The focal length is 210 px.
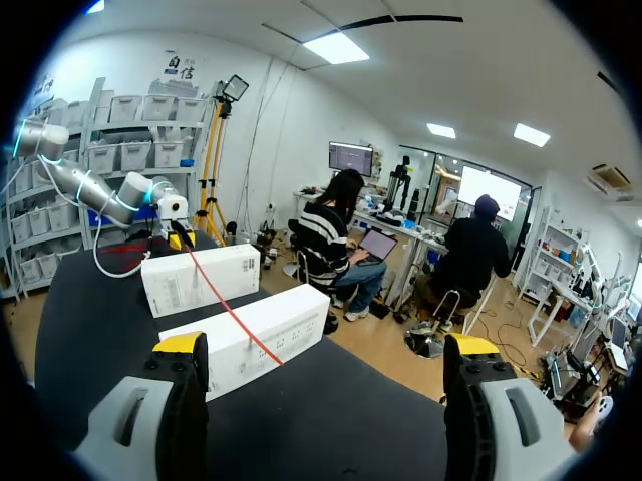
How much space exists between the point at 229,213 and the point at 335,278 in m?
1.977

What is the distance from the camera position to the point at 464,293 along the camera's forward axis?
1081mm

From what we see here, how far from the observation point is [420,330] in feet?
4.640

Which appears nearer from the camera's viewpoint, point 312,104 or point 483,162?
point 312,104

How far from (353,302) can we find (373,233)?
0.564m

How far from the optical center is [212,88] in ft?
4.538

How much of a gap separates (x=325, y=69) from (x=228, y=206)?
2463 mm

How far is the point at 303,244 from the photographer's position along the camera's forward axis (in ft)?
4.068

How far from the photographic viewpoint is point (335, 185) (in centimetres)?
120.7

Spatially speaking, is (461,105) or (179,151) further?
(461,105)

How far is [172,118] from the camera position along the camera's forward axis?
125.1 cm

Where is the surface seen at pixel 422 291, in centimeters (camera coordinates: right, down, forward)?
(69.2, 33.0, 138.3)

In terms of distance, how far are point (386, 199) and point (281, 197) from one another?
1.902 metres

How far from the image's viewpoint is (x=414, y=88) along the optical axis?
2.273 m

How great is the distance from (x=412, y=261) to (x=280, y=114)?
8.418 feet

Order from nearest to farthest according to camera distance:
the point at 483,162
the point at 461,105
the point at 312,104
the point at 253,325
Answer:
the point at 253,325, the point at 461,105, the point at 312,104, the point at 483,162

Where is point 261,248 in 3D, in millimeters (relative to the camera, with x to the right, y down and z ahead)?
(-619, 27, 1952)

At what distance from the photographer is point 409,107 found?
306.2cm

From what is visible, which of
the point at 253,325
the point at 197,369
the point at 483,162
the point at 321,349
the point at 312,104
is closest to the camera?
the point at 197,369

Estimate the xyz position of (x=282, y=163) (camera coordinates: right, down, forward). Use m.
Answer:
(-0.650, -1.204, 2.924)

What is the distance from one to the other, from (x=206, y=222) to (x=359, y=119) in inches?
140.33

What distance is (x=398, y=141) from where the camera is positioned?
529.6 centimetres

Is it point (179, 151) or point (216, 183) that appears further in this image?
point (216, 183)
